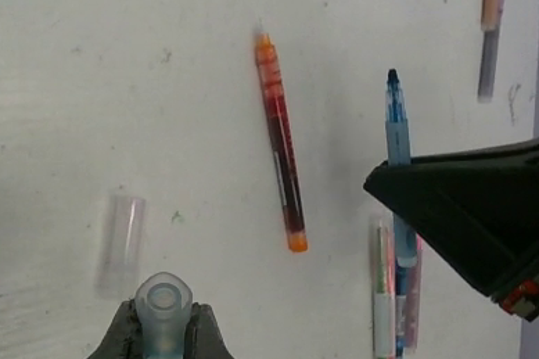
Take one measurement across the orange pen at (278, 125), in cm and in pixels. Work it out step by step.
True span ~ 11.6 cm
Edges: (262, 32), (300, 252)
Span in pixels = sqrt((300 - 262)**2 + (252 - 32)**2) = 223 px
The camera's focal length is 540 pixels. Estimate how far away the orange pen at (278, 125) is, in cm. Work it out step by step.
Distance from the camera = focal length * true span / span in pixels = 540 * 11.6 / 223 = 28.1 cm
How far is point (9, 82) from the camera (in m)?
0.18
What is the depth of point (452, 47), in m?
0.44
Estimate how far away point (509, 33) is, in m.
0.54
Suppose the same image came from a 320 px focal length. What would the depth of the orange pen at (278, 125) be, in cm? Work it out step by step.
Distance from the camera = focal length * true span / span in pixels = 320 * 11.6 / 223 = 16.6 cm
